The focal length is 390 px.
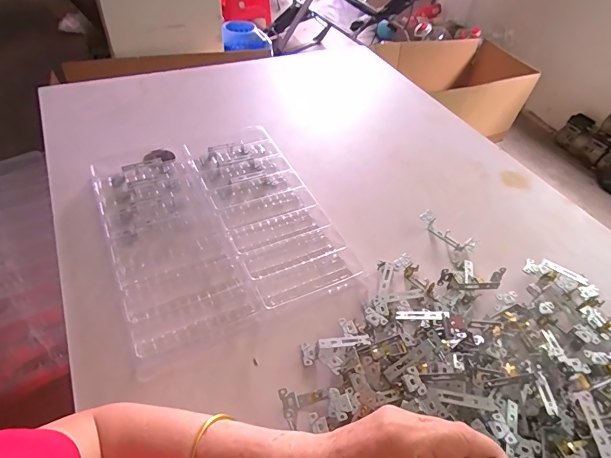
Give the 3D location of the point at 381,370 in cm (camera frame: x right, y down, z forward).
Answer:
(9.3, 17.3, 48.3)

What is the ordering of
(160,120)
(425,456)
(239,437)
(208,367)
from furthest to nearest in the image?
(160,120), (208,367), (239,437), (425,456)

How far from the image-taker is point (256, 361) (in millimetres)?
515

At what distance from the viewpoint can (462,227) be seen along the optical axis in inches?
28.64

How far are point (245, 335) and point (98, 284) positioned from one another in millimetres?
228

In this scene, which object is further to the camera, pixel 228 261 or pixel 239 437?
pixel 228 261

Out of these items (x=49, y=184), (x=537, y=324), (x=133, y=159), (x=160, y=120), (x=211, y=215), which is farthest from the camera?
(x=160, y=120)

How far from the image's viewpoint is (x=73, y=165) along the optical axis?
31.60 inches

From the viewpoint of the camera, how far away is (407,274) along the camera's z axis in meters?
0.631

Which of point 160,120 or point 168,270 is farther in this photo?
point 160,120

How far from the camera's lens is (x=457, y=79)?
8.549ft

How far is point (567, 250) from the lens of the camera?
2.334ft

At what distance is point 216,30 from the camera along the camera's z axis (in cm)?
211.5

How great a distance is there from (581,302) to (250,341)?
511mm

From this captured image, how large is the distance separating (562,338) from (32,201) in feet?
3.144

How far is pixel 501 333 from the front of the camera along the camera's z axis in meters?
0.503

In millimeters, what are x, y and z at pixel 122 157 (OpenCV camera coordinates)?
(-330, -129, 714)

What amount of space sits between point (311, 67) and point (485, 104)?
1.359m

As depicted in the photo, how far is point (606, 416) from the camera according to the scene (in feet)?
1.551

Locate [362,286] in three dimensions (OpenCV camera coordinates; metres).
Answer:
(0.089, 0.090, 0.615)

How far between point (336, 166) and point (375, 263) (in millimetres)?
291

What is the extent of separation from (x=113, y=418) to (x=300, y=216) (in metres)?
0.425

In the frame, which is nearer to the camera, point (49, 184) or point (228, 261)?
point (228, 261)
